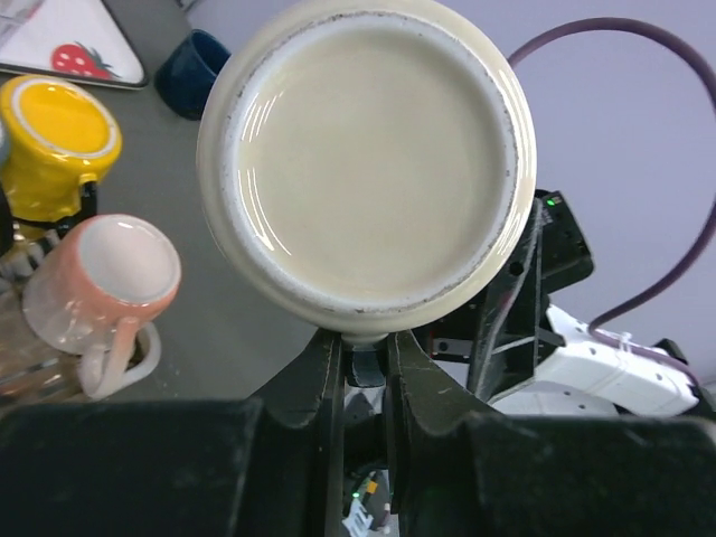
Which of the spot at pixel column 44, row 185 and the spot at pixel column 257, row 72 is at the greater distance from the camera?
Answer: the spot at pixel column 44, row 185
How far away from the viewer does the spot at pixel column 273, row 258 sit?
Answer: approx. 10.2 centimeters
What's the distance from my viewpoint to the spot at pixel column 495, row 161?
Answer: approx. 9.8 centimeters
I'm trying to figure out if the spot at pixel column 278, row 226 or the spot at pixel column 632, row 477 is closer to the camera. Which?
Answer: the spot at pixel column 632, row 477
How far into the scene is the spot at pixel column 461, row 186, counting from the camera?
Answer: approx. 10.0 centimeters
